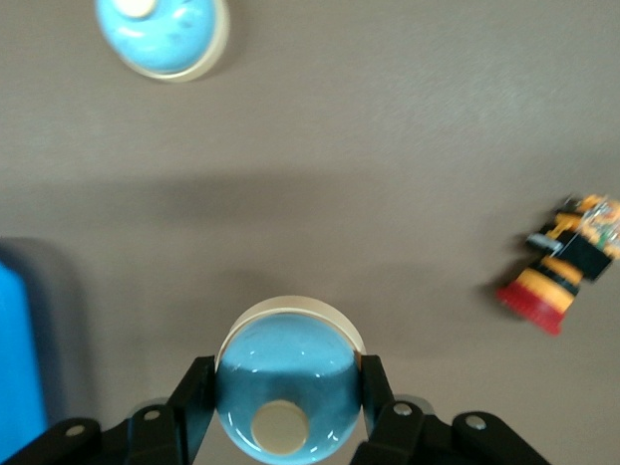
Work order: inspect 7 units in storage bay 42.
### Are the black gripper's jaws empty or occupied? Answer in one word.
Occupied

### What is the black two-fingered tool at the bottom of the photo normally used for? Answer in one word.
Gripping

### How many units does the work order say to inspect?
7 units

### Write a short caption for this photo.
Gripper at a shiny blue dome

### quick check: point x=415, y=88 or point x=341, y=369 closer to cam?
Point x=341, y=369, I think.

